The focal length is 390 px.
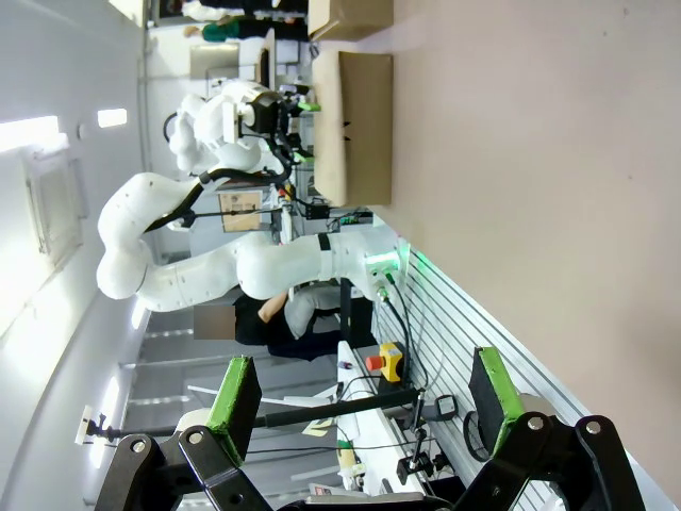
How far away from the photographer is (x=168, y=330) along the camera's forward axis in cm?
453.7

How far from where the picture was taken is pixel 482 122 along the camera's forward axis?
0.360 meters

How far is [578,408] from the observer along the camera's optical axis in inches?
16.42

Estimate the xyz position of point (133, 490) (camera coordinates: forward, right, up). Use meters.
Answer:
(0.082, -0.056, -0.062)

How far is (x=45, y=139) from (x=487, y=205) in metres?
3.020

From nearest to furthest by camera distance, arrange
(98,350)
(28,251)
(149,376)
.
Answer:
(28,251) < (98,350) < (149,376)

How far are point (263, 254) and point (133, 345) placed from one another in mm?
3901

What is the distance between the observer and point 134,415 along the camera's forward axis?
127.32 inches

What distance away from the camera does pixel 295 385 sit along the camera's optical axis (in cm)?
410.3

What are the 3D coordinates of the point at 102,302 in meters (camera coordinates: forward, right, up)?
(3.257, -2.307, -0.388)

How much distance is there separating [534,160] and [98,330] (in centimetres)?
376.1

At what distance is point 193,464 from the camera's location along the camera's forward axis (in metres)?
0.092

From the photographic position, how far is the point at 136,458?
0.091 meters

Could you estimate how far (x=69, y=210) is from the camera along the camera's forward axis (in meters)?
2.575

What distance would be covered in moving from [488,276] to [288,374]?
162.03 inches

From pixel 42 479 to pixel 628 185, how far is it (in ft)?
9.521

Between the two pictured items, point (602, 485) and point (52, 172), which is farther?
point (52, 172)

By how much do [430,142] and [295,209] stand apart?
2.166 meters

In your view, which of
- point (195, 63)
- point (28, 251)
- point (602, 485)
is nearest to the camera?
point (602, 485)

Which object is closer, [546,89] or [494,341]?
[546,89]

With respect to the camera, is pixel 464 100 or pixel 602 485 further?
pixel 464 100

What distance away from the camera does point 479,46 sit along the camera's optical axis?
0.336 meters

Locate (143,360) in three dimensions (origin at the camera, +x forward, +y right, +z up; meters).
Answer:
(3.980, -2.280, -1.126)
